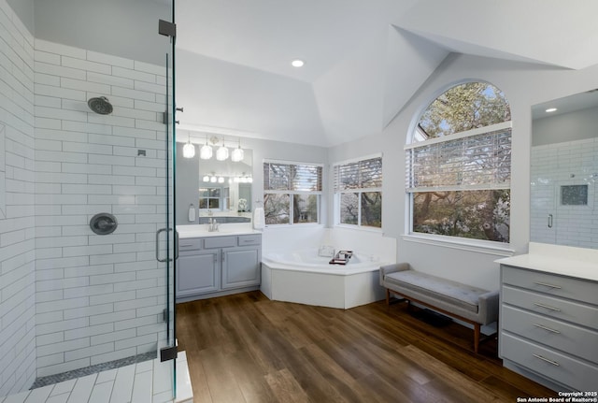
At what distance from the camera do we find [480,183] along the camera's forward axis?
270 centimetres

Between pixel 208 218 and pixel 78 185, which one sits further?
pixel 208 218

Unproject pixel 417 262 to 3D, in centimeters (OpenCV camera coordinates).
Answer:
(150, 77, 328)

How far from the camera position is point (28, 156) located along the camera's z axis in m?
1.79

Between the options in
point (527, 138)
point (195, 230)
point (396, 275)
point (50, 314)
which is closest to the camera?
point (50, 314)

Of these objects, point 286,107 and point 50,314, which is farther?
point 286,107

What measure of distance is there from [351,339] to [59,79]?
3254mm

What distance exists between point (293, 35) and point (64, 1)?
1804mm

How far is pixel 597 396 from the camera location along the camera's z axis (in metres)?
1.57

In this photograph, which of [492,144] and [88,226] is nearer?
[88,226]

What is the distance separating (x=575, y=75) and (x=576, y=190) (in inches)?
35.3

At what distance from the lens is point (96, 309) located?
2.06m

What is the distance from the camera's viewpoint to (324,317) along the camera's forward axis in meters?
2.94

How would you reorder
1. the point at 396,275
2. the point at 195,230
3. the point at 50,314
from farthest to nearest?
1. the point at 195,230
2. the point at 396,275
3. the point at 50,314

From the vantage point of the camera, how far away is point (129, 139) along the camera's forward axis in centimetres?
215

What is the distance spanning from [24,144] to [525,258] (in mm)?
3823

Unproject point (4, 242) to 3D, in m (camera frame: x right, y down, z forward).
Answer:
(-1.74, 0.24, 1.53)

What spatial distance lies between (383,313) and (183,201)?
3061 mm

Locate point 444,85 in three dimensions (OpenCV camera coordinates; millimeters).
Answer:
(1661, -1325, 2955)

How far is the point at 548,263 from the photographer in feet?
6.44

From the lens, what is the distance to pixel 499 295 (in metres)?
2.12

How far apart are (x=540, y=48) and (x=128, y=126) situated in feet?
11.1

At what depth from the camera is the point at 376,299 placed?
11.2ft
